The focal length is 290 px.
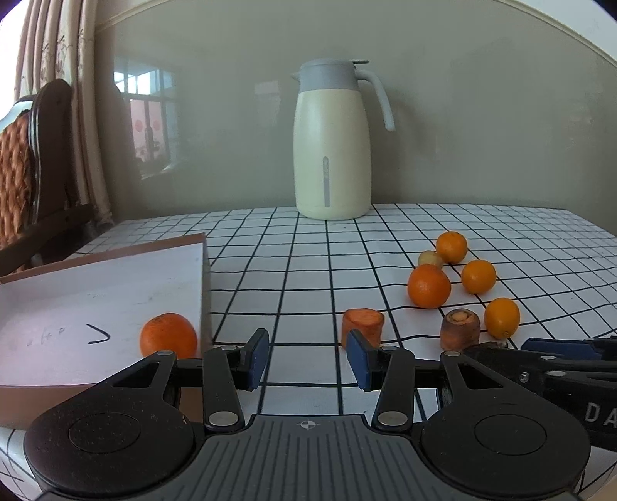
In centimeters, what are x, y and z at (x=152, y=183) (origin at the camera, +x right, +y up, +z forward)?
(-36.3, 19.3, 58.4)

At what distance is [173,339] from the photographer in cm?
16.8

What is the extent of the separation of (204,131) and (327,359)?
0.543 metres

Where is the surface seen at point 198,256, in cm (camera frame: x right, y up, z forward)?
(-12.2, 1.0, 30.2)

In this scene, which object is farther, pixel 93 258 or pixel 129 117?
pixel 129 117

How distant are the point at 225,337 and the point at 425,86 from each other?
59.1 centimetres

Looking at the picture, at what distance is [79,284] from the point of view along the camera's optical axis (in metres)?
0.268

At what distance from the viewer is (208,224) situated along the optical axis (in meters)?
0.493

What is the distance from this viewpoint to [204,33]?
0.439 meters

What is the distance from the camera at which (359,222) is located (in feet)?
1.491

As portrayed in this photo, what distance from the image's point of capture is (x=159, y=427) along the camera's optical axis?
0.172 ft

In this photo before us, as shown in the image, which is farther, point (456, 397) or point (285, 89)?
point (285, 89)

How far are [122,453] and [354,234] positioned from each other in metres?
0.395

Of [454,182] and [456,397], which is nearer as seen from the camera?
[456,397]

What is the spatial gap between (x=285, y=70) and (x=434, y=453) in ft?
2.028

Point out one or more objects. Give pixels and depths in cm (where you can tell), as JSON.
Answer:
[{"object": "cream thermos jug", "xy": [332, 154], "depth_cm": 42.1}, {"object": "wicker-backed chair", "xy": [50, 154]}, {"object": "small tan fruit", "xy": [431, 259]}, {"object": "carrot chunk", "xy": [363, 328]}]

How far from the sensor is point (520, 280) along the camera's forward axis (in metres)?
0.263

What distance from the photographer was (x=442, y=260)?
11.04 inches
